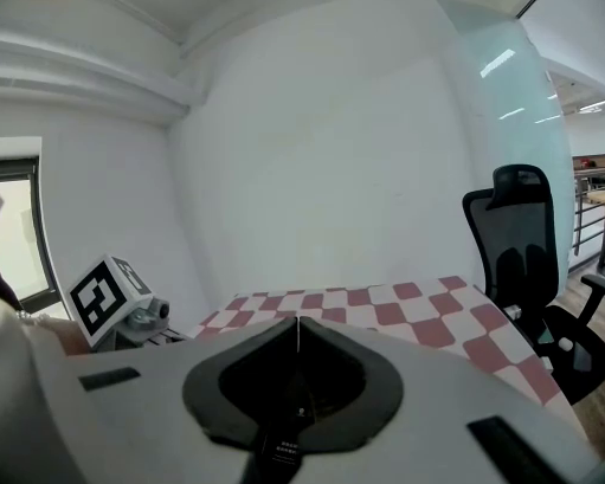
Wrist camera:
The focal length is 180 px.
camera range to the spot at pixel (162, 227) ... 121.5 centimetres
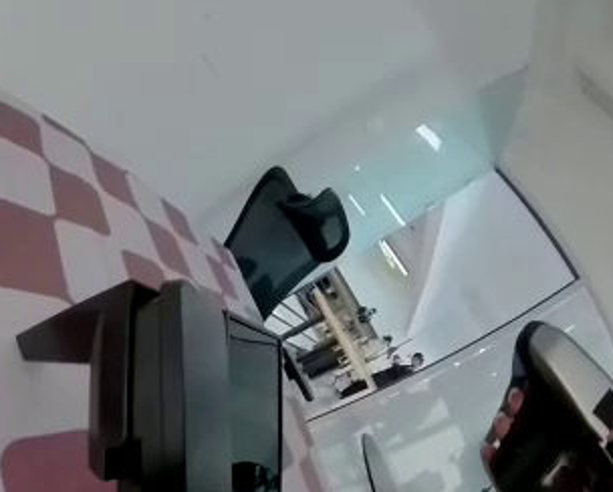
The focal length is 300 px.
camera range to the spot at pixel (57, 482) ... 7.6 centimetres
